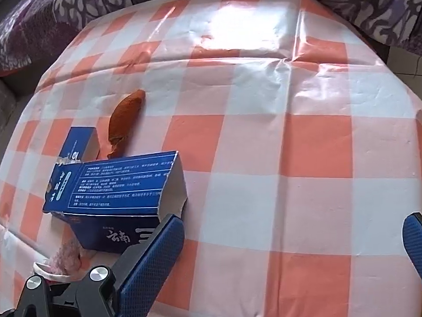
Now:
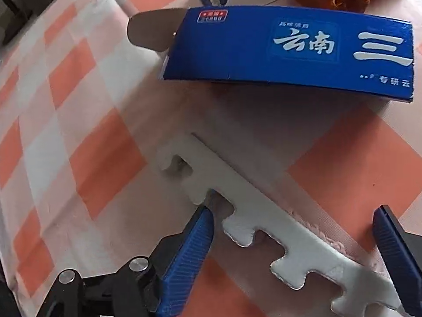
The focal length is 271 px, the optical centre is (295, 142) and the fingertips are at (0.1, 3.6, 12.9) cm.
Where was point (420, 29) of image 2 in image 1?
[156, 146]
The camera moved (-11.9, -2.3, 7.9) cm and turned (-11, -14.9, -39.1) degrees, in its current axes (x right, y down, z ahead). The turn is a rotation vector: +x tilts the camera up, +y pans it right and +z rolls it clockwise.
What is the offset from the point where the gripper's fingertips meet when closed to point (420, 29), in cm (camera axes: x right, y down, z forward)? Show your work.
In image 1: (156, 146)
Lens distortion: too large to triangulate
Estimated depth ≈ 16.3 cm
Right of the camera ≈ 8.8 cm
Down from the camera ≈ -7.9 cm
Offset = (right, down, depth) - fingertips = (8.8, -7.9, 16.3) - (0.1, 3.6, 12.9) = (8.7, -11.5, 3.4) cm
Would closing now pinch that exact spot? no
